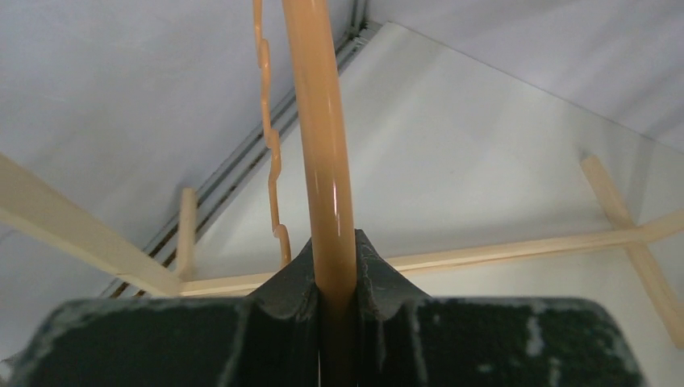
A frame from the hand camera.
Query: the camera and the spot at (177, 205) less than 0.26 m apart? Return JSON.
Result: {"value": false}
Query: the camera and the spot at (651, 52) less than 0.2 m apart? Return JSON.
Result: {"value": false}
Query: the camera and the spot at (78, 78) less than 0.14 m apart? Return JSON.
Result: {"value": false}
Query: the camera and the spot at (319, 31) less than 0.039 m apart? Return JSON.
Result: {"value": false}
Query: the camera and the spot at (350, 356) less than 0.07 m apart? Return JSON.
Result: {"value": false}
Query: the camera and the spot at (321, 152) less than 0.04 m apart? Return JSON.
Result: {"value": false}
Query: What distance is there between the spot at (78, 78) and the spot at (319, 31)? Measure in metres. Return JSON.
Result: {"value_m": 0.301}
